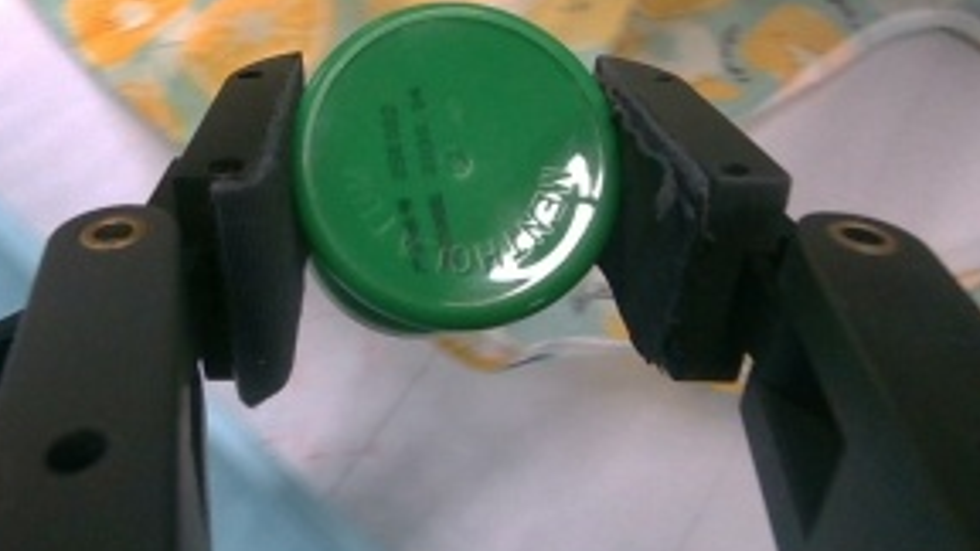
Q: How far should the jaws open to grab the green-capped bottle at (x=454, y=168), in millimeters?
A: Around 36 mm.
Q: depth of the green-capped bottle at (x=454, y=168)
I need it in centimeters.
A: Around 7.9 cm.
